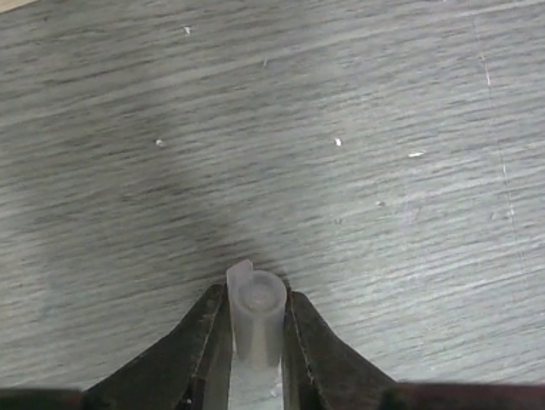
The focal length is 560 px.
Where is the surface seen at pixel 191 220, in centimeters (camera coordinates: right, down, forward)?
(-2.1, 0.4, 14.4)

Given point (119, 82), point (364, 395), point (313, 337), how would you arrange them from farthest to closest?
point (119, 82) > point (313, 337) > point (364, 395)

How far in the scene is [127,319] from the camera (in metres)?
0.15

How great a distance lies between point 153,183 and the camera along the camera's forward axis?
0.14m

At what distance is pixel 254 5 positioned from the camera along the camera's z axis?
13.5 cm

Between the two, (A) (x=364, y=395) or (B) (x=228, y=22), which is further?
(B) (x=228, y=22)

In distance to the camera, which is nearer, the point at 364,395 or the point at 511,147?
the point at 364,395

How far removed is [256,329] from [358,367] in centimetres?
6.1

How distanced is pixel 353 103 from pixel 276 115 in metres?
0.02

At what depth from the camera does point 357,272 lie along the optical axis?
0.505 ft

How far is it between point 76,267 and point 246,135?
0.06 meters

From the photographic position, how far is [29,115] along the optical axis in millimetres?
133

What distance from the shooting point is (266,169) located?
0.473ft

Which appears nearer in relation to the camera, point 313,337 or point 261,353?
point 313,337

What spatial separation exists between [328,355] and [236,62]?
2.98 inches

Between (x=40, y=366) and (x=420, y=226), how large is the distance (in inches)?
4.31

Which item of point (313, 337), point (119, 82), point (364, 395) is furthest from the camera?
point (119, 82)

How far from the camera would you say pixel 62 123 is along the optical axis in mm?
134

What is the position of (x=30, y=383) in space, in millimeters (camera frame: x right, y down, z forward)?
(-66, 48, 147)

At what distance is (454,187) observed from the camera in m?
0.15

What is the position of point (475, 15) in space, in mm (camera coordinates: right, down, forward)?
(51, -48, 144)

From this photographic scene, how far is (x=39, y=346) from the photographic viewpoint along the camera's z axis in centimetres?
14.5

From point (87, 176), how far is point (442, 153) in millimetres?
92
